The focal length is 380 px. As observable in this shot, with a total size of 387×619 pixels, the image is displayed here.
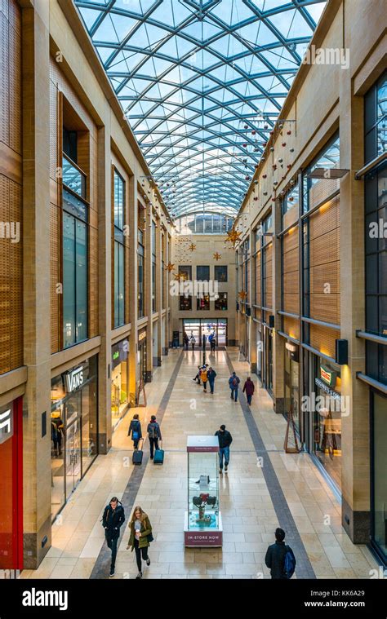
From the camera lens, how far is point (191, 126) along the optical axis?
84.4 feet

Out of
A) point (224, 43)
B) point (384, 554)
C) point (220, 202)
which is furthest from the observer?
point (220, 202)

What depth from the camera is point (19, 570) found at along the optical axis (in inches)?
283

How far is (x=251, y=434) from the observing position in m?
15.0

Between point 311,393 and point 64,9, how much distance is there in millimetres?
13095

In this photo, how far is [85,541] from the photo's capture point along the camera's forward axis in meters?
8.05

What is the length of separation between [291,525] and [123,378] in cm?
1107

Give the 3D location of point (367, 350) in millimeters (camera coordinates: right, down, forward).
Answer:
(3700, 867, 7973)

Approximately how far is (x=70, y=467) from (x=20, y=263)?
6.24 metres

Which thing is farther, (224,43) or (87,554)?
(224,43)

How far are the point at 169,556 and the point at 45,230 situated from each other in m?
7.14

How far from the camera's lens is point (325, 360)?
36.8 ft

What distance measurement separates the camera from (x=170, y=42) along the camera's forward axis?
55.1 ft

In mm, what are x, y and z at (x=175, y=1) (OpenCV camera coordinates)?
(-674, -11843, 14414)

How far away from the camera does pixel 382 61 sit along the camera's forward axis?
696 centimetres

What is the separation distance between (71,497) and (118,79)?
58.4 feet

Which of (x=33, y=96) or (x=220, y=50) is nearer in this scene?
(x=33, y=96)

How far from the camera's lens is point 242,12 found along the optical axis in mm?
14727

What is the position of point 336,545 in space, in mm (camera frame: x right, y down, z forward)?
(2995, 4932, 7852)

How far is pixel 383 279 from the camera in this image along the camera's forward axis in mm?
7348

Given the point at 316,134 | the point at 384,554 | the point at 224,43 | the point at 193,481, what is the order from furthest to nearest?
the point at 224,43
the point at 316,134
the point at 193,481
the point at 384,554

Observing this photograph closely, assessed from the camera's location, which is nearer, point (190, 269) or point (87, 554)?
point (87, 554)

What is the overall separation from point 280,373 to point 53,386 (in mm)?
11741
